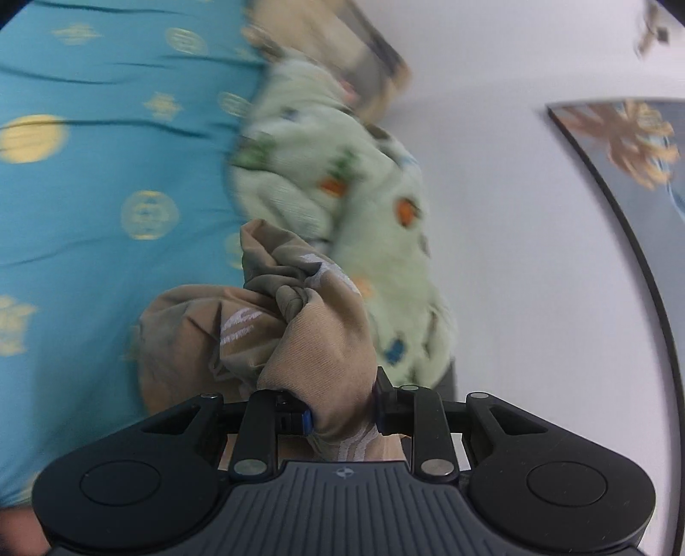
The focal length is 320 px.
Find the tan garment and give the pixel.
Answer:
(300, 342)

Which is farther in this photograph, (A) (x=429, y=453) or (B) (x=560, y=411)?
(B) (x=560, y=411)

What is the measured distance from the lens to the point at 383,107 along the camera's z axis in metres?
1.047

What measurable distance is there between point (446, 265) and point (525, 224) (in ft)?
0.806

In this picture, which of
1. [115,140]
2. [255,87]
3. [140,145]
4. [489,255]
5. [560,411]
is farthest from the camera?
[489,255]

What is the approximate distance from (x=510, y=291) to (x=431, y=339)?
0.264m

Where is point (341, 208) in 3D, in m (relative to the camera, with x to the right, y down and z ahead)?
(-0.007, -0.140, 0.488)

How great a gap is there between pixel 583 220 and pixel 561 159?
0.226 m

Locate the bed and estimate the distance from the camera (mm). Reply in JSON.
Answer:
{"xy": [86, 214], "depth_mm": 252}

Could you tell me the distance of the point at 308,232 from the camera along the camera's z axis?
50.9 centimetres

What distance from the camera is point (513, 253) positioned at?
28.16 inches

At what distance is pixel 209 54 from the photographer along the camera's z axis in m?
0.447

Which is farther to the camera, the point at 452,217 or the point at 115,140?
the point at 452,217

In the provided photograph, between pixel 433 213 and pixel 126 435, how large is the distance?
88.9 cm

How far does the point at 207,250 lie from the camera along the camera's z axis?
43.6 centimetres

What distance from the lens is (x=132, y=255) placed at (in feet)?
1.042

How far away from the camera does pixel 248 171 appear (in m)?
0.495

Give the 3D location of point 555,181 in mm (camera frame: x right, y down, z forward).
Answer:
(590, -327, 713)

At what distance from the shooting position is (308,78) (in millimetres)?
559
